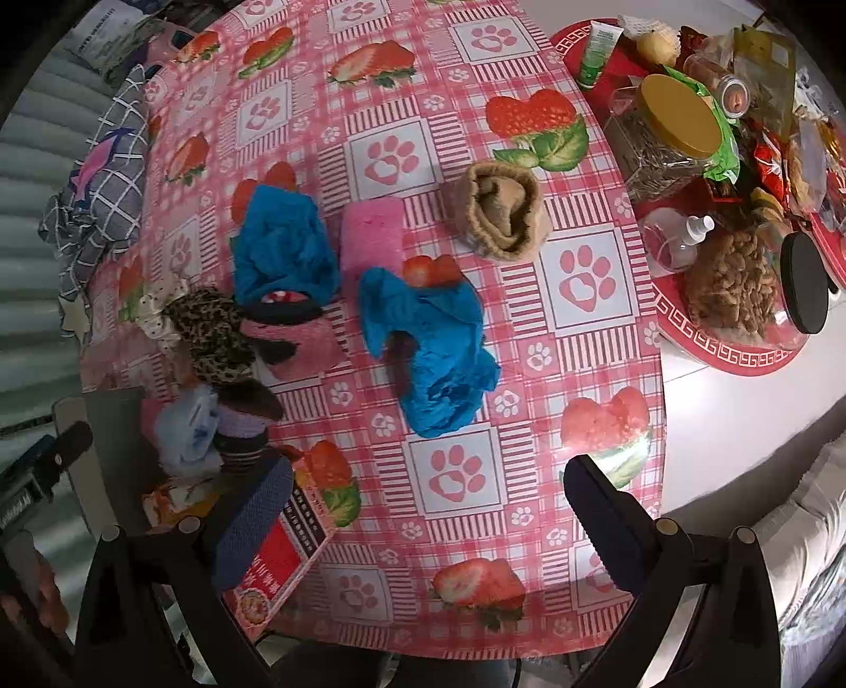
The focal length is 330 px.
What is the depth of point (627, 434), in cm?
21.3
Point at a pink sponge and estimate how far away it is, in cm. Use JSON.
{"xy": [371, 228], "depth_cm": 21.0}
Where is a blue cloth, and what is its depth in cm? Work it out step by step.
Location: (450, 376)
Endpoints: (411, 287), (455, 429)
Size in the image = √((455 − 411)² + (429 − 287)²) = 149 px
Actual size ≈ 9.4 cm
Depth = focal length × actual size ÷ size in the image = 330 × 9.4 ÷ 149 = 20.8 cm
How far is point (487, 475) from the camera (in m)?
0.235
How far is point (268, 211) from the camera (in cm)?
19.2
